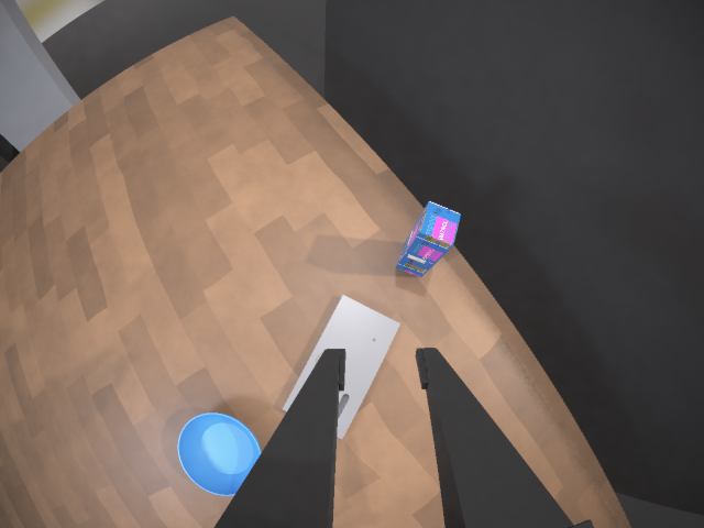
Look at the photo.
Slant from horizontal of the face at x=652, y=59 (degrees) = 90
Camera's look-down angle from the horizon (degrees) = 72
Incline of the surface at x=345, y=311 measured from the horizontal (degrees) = 0
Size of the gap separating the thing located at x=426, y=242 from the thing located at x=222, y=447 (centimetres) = 27
